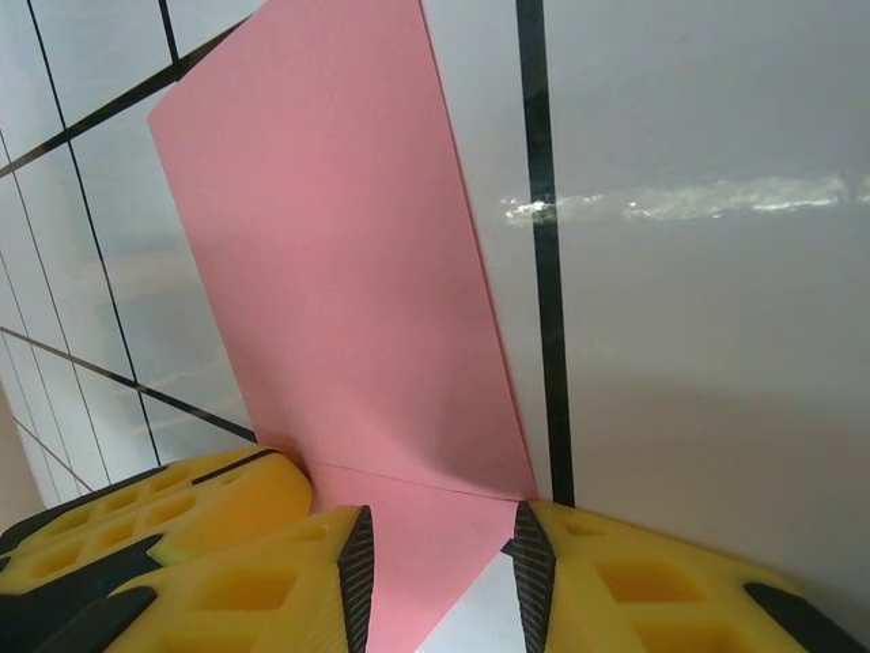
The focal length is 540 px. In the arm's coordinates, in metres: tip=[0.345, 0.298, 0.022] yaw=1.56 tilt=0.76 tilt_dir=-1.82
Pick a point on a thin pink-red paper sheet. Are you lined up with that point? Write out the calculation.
Thin pink-red paper sheet: at (306, 148)
Spot straight below the gripper: (480, 505)
Offset right in the picture ≈ -0.042 m
Offset up in the picture ≈ 0.065 m
Picture right, in the arm's axes = (cos(yaw), sin(yaw)) = (cos(1.56), sin(1.56)) = (0.011, 1.000)
Picture up, in the arm's axes = (-sin(yaw), cos(yaw)) = (-1.000, 0.011)
Move = offset right × picture right + offset up × picture up = -0.042 × (0.011, 1.000) + 0.065 × (-1.000, 0.011) = (-0.065, -0.041) m
Goal = tip + move = (0.345, 0.298) + (-0.065, -0.041) = (0.280, 0.257) m
Distance to move = √((-0.065)² + (-0.041)²) = 0.077 m
Lined up (within 0.02 m)? 0.077 ≥ 0.02, so no
